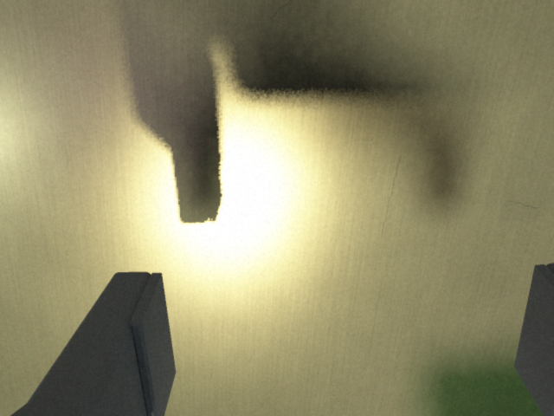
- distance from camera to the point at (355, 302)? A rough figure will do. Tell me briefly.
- Maybe 5 in.
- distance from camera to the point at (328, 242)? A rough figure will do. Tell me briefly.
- Maybe 5 in.
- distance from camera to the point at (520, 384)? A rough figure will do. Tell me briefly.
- Maybe 6 in.
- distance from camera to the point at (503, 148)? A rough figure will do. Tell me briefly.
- Maybe 4 in.
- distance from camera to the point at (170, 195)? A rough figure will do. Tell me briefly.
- Maybe 5 in.
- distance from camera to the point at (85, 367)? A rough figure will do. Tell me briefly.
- Maybe 3 in.
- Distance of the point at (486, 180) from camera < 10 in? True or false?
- true
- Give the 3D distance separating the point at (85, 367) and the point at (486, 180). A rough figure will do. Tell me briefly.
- ~4 in
